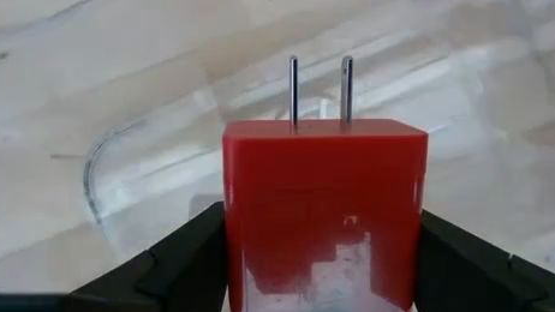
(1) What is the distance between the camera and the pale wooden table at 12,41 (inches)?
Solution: ~7.5 inches
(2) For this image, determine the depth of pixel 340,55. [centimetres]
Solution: ~18.8 centimetres
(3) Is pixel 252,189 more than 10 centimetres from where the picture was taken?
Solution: no
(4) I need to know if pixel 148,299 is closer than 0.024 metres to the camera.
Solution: no
